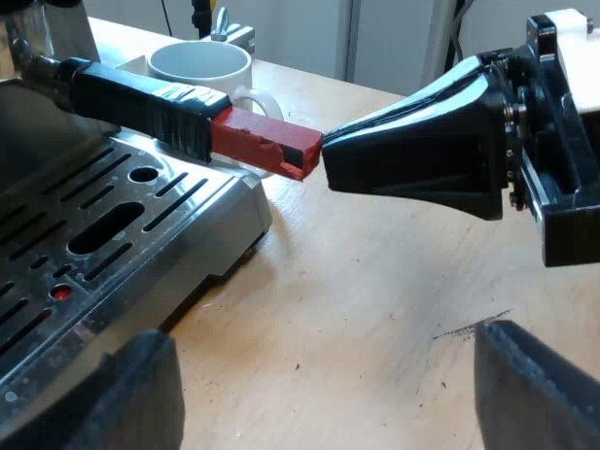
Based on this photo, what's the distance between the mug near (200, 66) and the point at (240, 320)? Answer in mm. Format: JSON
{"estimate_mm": 237}

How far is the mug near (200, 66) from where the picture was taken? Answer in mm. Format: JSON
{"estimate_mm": 503}

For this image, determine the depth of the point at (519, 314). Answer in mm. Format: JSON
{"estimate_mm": 389}

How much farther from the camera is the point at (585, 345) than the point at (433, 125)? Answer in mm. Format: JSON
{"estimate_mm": 153}

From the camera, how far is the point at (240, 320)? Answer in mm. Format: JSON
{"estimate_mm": 374}

